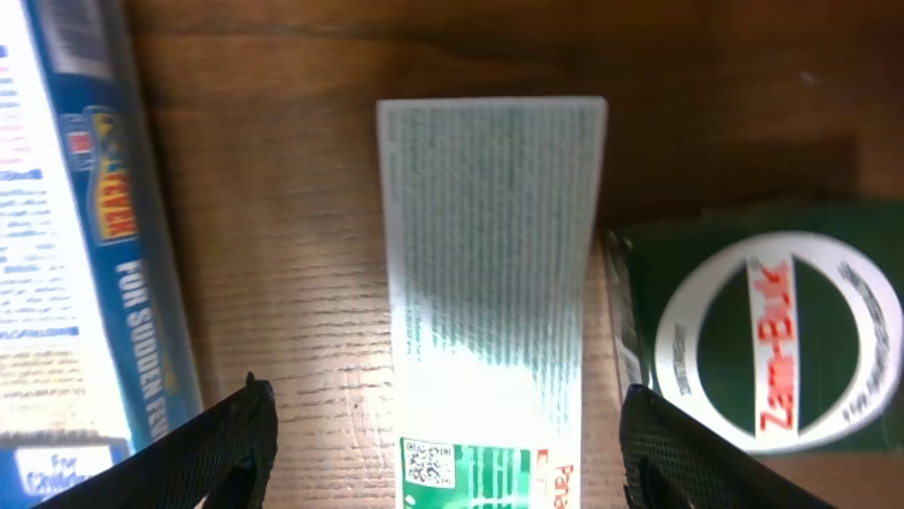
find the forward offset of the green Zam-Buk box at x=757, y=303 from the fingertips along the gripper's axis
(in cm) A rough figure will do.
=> About 2 cm.
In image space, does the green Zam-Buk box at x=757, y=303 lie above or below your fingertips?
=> The green Zam-Buk box at x=757, y=303 appears above the fingertips in the camera image.
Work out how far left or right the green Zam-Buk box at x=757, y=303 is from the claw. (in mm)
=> Approximately 73 mm right.
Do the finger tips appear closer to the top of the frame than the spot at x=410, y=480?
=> Yes.
